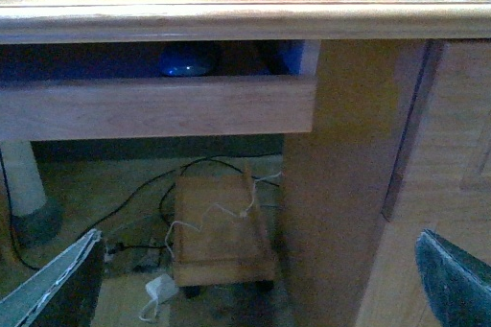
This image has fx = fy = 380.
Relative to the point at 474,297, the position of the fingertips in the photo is higher.
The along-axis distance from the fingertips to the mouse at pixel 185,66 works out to 9.4 inches.
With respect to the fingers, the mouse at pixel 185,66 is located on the left.
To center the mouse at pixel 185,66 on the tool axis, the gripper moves 1.7 inches to the left and 0.9 inches down.
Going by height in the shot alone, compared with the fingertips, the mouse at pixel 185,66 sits higher.
